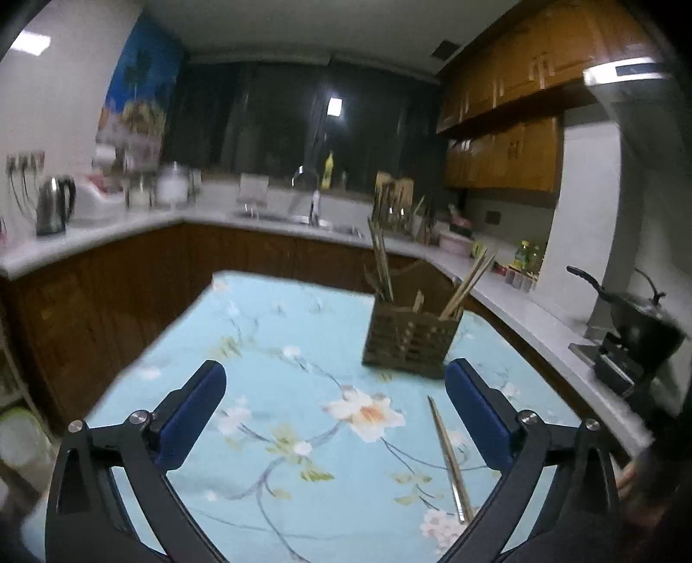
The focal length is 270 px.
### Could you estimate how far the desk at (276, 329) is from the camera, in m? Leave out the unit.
0.497

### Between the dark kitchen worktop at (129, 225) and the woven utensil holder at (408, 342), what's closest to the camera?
woven utensil holder

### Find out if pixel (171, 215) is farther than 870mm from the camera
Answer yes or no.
Yes

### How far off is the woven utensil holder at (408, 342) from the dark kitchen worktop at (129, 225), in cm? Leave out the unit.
119.0

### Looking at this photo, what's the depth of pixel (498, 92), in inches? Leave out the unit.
35.7

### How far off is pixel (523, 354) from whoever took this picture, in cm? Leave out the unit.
57.6

